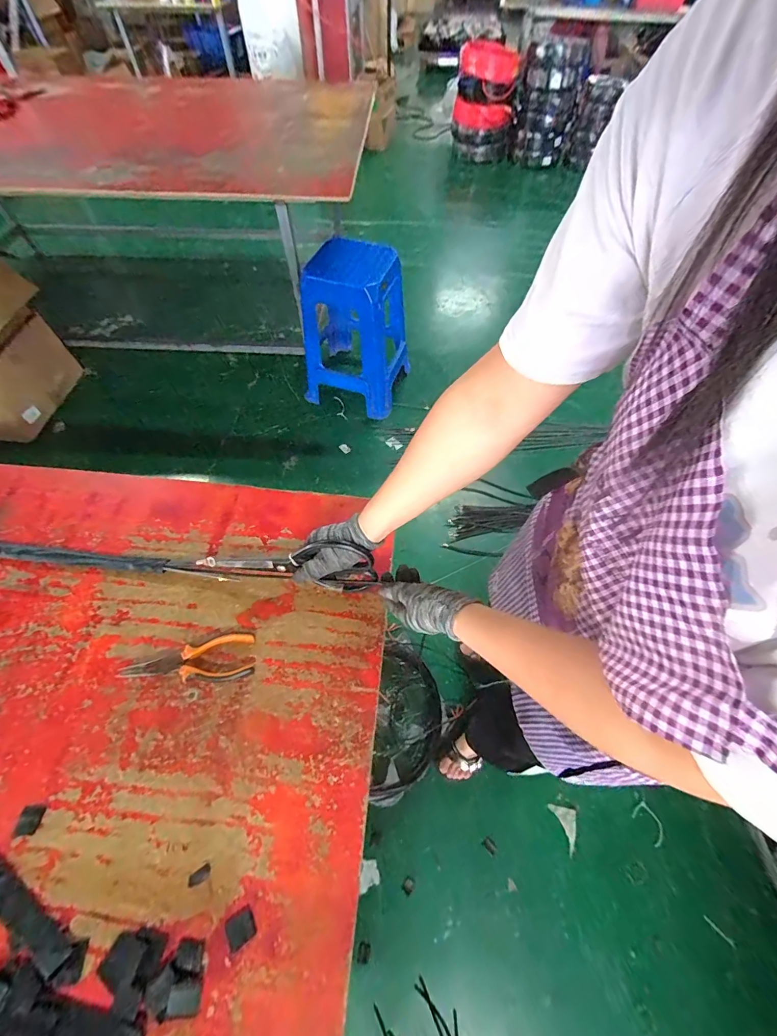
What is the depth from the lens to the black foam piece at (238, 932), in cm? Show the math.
Edge pixels: (240, 908), (240, 950)
Actual size across the view ≈ 4.1 cm
Size in the image = 950 - 908 = 42 px
Focal length ≈ 390 px
Depth = focal length × actual size / size in the image = 390 × 4.1 / 42 = 38.1 cm
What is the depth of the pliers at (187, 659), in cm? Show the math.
Edge pixels: (121, 670), (254, 669)
Actual size across the view ≈ 16.8 cm
Size in the image = √((254 - 121)² + (670 - 669)²) = 133 px
Depth = focal length × actual size / size in the image = 390 × 16.8 / 133 = 49.3 cm
